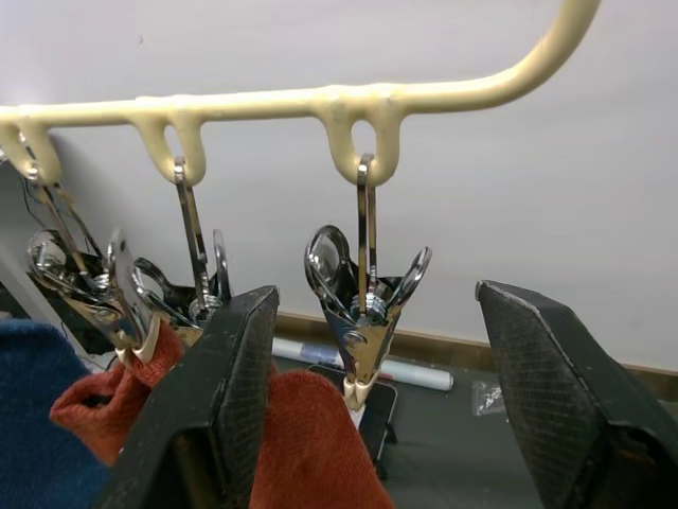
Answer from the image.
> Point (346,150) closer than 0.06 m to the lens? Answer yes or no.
No.
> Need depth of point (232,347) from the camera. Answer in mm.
72
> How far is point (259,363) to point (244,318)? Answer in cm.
1.0
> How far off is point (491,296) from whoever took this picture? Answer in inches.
3.9
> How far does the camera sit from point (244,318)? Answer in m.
0.080
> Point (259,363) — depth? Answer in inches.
3.2
